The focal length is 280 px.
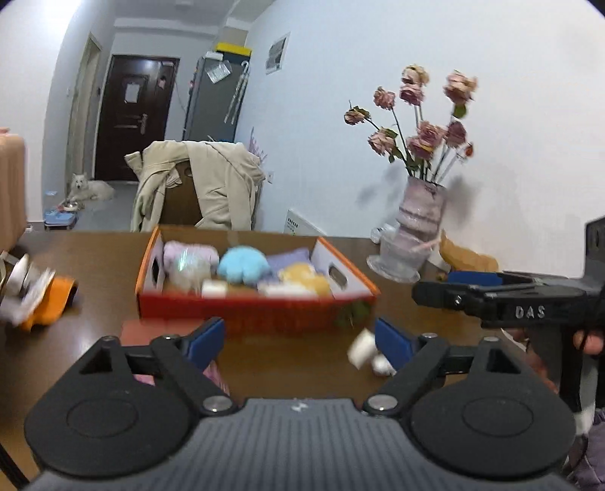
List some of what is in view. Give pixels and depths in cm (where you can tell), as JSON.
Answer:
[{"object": "glass bowl", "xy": [397, 257]}, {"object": "blue plush", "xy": [244, 264], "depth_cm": 47.2}, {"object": "beige coat", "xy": [204, 185], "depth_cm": 108.1}, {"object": "orange cardboard box", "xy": [250, 306], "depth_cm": 32.4}, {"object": "brown table", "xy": [95, 261], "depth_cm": 42.1}]

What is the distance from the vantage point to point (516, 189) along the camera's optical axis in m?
0.569

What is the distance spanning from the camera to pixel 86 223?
85.46 inches

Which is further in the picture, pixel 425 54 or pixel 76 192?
pixel 76 192

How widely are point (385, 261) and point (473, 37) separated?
80.3cm

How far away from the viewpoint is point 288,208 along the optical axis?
5.673 feet

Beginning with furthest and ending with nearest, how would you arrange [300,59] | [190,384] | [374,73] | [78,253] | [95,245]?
[300,59], [374,73], [95,245], [78,253], [190,384]

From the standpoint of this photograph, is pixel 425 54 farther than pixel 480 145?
Yes

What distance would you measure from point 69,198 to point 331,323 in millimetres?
3545

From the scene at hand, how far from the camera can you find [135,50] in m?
2.932

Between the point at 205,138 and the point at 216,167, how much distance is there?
195.1 centimetres

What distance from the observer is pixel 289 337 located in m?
0.373

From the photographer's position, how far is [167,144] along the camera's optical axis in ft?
3.253

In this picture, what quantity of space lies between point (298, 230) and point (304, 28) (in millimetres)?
1466

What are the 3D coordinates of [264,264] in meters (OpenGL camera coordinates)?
(-0.064, -0.022, -0.485)

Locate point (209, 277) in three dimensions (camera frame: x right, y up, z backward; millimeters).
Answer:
(-139, -39, -410)

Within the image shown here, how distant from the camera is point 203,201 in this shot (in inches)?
42.84

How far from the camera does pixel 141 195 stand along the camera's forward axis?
942mm
